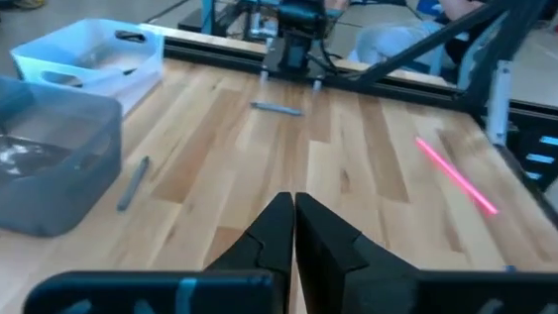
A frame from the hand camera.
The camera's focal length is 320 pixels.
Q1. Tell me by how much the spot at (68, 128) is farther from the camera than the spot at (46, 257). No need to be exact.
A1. Roughly 5 inches

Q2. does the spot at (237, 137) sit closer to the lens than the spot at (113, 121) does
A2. No

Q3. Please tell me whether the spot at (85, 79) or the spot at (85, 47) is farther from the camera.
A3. The spot at (85, 47)

